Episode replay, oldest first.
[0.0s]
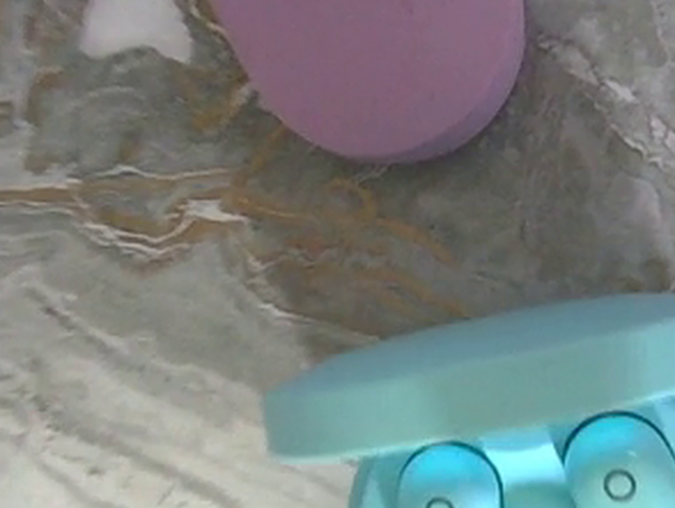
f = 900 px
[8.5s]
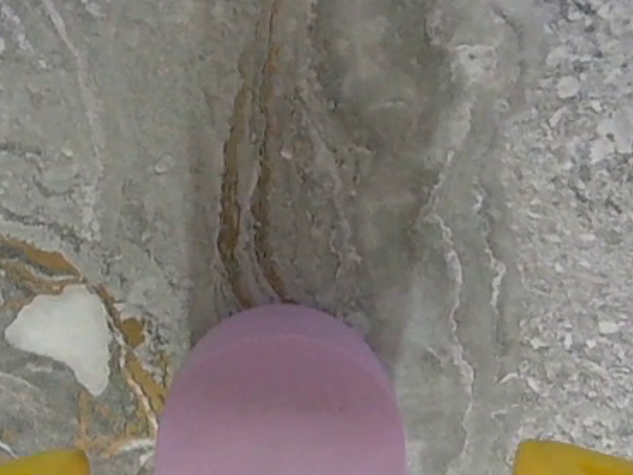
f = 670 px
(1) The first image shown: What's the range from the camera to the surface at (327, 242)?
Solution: 15.3 centimetres.
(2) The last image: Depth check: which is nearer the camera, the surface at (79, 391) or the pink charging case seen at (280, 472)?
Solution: The pink charging case seen at (280, 472).
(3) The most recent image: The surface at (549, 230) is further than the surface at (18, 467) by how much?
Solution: 4.1 centimetres.
